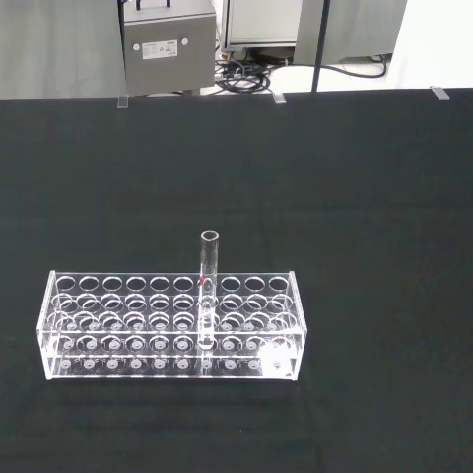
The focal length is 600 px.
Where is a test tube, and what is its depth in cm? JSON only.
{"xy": [208, 287], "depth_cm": 56.4}
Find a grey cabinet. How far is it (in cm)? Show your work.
Pixel: (168, 44)
Edges: (124, 47), (214, 47)
Apparent size = 214 − 124 = 90 px
Physical size ≈ 26.9 cm
Depth = focal length × physical size ÷ apparent size = 600 × 26.9 ÷ 90 = 179.3 cm
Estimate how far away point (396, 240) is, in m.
0.756
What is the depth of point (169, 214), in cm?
80.0
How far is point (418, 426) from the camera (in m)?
0.560
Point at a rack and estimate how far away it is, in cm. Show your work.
Pixel: (173, 326)
Edges: (41, 305), (302, 306)
Apparent size = √((302 − 41)² + (306 − 305)²) = 261 px
Physical size ≈ 24.9 cm
Depth = focal length × physical size ÷ apparent size = 600 × 24.9 ÷ 261 = 57.2 cm
